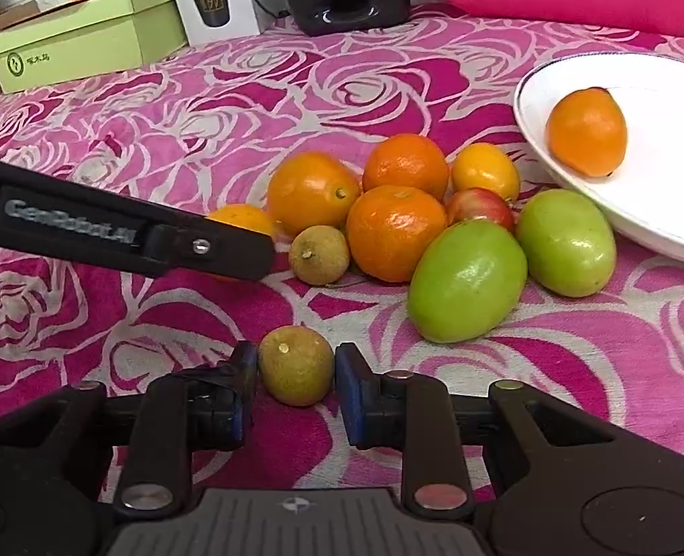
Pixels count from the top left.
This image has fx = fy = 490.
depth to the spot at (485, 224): 17.2 cm
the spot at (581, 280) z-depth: 16.8 cm
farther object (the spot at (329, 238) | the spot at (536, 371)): the spot at (329, 238)
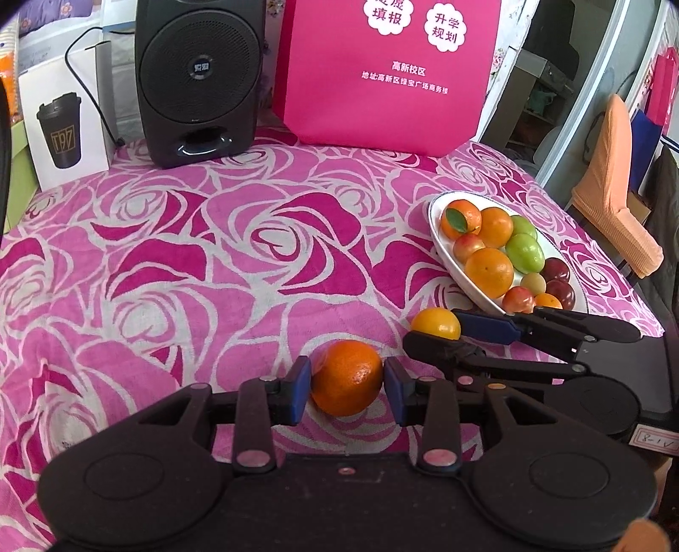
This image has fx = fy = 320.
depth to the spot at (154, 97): 20.7 cm
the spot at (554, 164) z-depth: 84.5 cm
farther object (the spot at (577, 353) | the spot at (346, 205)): the spot at (346, 205)
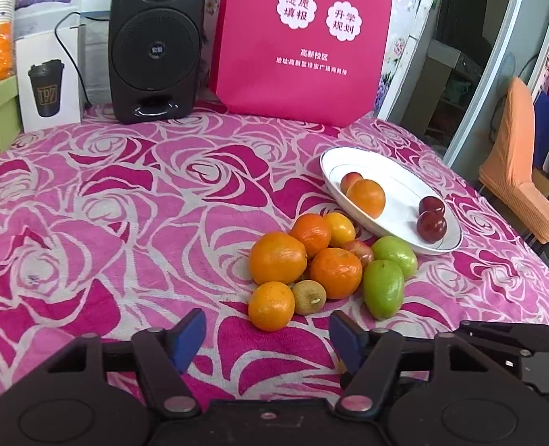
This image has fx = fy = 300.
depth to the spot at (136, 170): 28.9 cm
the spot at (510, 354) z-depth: 12.5 cm
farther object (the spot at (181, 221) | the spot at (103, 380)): the spot at (181, 221)
